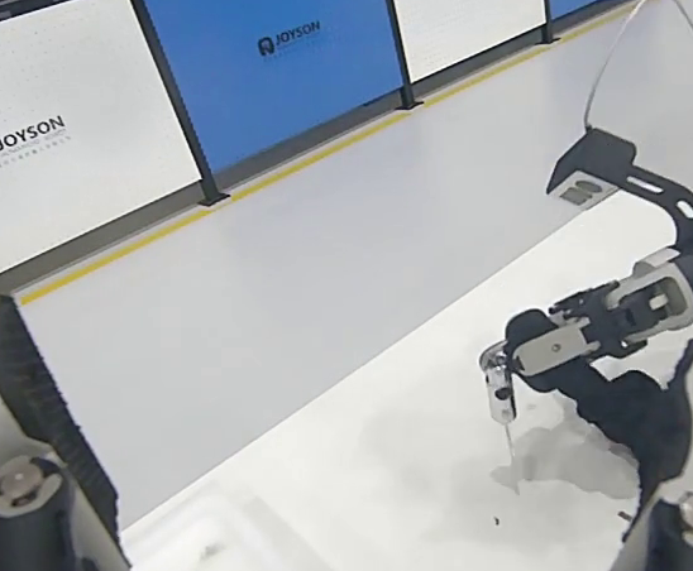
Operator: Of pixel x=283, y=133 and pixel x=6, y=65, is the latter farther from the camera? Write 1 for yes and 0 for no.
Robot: 0
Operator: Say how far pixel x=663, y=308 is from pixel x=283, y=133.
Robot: Close to 3.2 m.
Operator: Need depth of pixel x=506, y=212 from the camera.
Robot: Pixel x=506, y=212 sits about 2.3 m away.
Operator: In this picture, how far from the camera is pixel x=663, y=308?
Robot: Close to 0.4 m.
